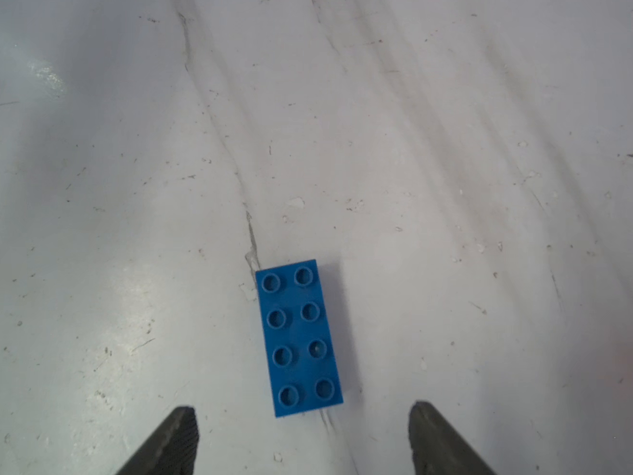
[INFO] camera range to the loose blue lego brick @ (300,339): 0.155 metres
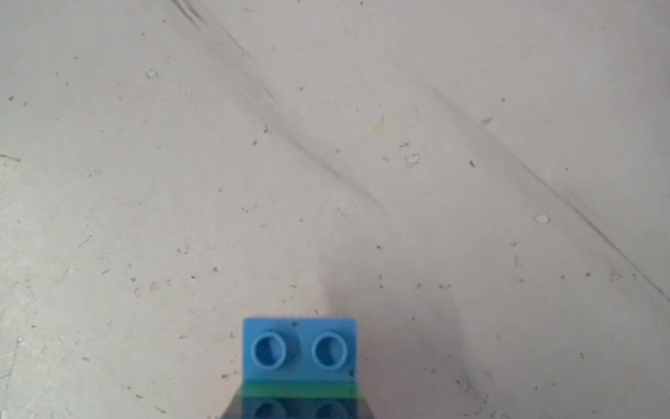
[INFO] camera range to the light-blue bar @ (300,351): 0.118 metres
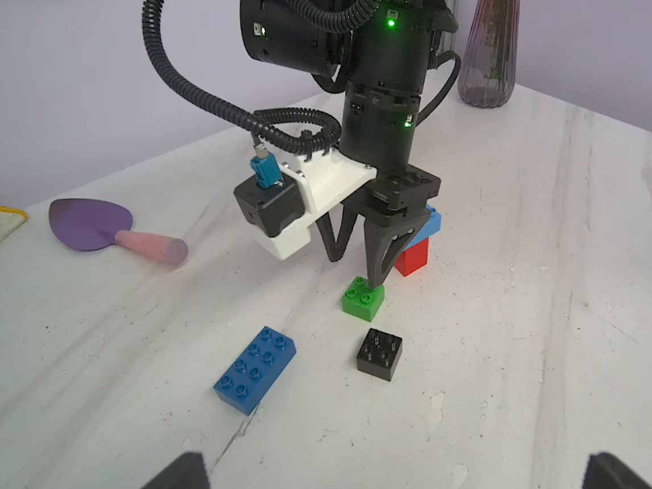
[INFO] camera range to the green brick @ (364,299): 0.376 metres
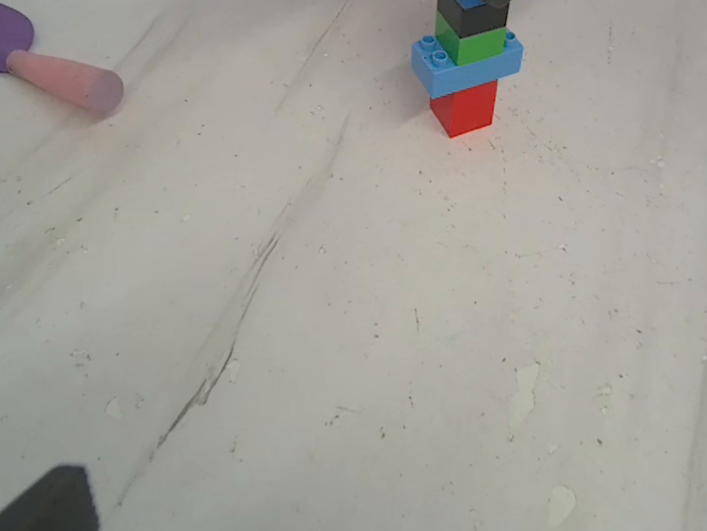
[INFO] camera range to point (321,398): 0.332 metres
